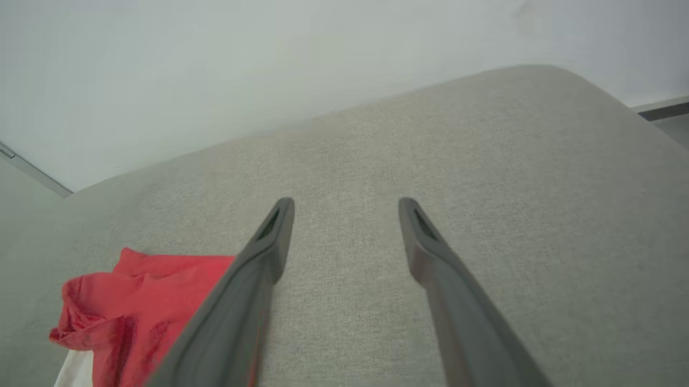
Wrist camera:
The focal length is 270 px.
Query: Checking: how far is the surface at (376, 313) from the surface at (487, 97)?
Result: Roughly 320 millimetres
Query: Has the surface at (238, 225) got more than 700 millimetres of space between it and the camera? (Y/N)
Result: N
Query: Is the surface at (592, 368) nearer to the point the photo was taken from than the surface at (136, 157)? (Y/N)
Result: Y
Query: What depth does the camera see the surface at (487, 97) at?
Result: Roughly 357 millimetres
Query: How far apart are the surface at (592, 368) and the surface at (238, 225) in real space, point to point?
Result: Roughly 332 millimetres
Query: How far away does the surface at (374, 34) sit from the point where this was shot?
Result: Roughly 524 millimetres
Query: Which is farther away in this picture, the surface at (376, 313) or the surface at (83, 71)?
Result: The surface at (83, 71)
